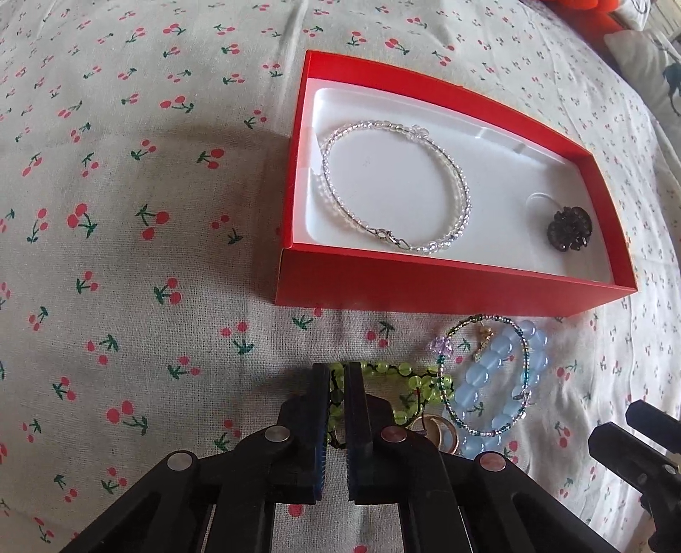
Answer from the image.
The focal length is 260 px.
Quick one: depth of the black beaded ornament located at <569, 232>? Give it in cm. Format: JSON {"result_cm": 12.8}
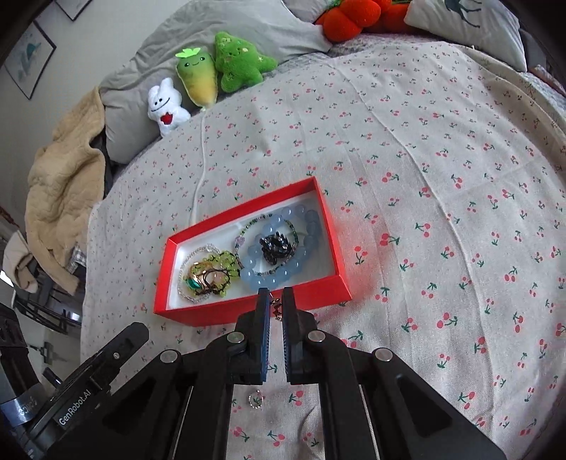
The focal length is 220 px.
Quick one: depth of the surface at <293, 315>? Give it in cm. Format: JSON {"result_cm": 8.9}
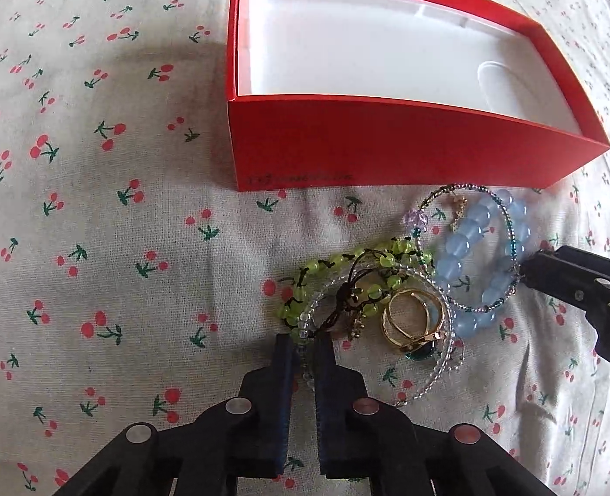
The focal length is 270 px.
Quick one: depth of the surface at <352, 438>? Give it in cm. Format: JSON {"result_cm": 6.8}
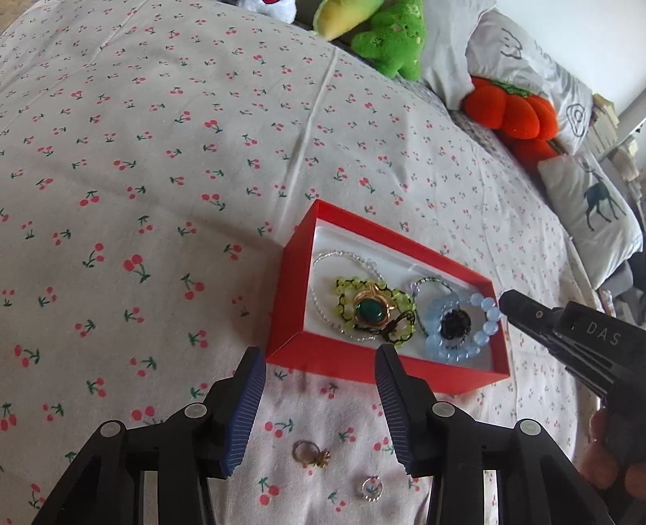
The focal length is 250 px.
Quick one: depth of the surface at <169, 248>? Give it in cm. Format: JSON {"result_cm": 17.0}
